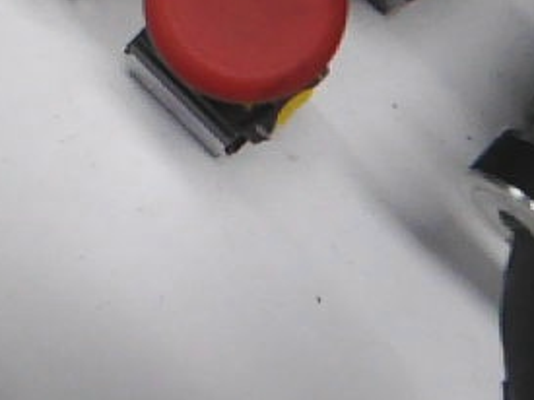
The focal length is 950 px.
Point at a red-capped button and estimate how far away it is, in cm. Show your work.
Pixel: (243, 2)
Opposite edges: (144, 2), (346, 2)
Apparent size = 346 − 144 = 202 px
True size ≈ 3.7 cm
Depth = focal length × true size ÷ apparent size = 950 × 3.7 ÷ 202 = 17.4 cm
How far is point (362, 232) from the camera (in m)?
0.24
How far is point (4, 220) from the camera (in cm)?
23.7
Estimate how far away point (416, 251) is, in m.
0.24
